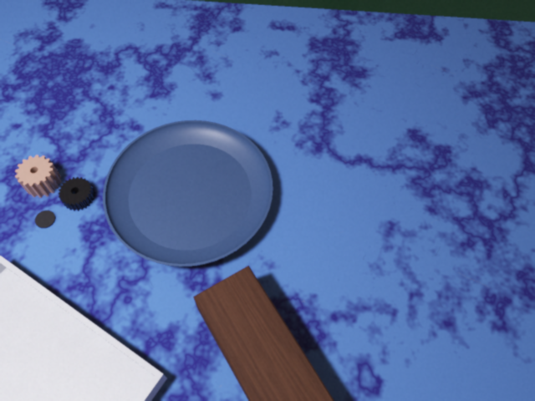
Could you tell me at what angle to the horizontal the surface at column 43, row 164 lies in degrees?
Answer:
1
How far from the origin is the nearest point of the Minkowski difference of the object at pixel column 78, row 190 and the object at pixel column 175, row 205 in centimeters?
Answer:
1.3
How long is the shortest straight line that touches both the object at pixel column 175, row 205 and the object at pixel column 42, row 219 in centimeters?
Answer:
4.9
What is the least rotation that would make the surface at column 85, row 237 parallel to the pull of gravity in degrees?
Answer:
90
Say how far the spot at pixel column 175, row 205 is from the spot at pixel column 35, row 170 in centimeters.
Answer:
13.3
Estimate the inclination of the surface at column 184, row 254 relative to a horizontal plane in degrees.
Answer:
23
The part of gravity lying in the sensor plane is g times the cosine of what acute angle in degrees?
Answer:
61
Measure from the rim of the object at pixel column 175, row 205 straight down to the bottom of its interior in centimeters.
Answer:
1.3
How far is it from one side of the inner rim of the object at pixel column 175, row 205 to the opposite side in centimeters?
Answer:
14.9
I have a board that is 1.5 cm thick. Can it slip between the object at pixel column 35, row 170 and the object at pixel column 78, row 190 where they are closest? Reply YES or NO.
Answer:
NO
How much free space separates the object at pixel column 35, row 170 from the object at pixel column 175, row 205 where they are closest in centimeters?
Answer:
4.8
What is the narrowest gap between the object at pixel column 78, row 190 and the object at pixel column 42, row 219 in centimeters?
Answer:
1.1
